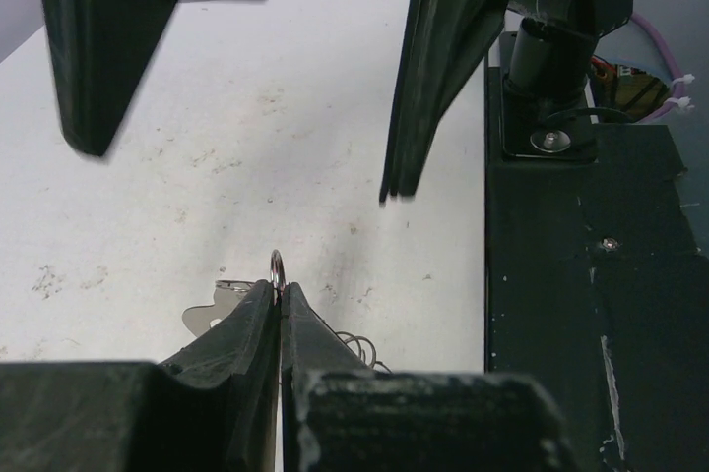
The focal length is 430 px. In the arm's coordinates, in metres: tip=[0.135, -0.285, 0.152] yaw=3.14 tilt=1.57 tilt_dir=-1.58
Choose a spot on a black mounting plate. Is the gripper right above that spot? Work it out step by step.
Black mounting plate: at (588, 256)
Going straight down, the gripper lands at: (323, 416)
Error right in the image ~ 0.187 m
Error up in the image ~ 0.097 m
Image right, in the arm's axes = (cos(yaw), sin(yaw)) = (cos(3.14), sin(3.14)) = (-1.000, 0.002)
Image up, in the arm's axes = (-sin(yaw), cos(yaw)) = (-0.002, -1.000)
Move = error right * image right + error up * image up = 0.187 * (-1.000, 0.002) + 0.097 * (-0.002, -1.000) = (-0.187, -0.097) m
Target = tip + move = (0.135, -0.285) + (-0.187, -0.097) = (-0.052, -0.382) m
Length of the move = sqrt((-0.187)**2 + (-0.097)**2) = 0.211 m
Lined up (within 0.02 m)? 0.211 >= 0.02, so no
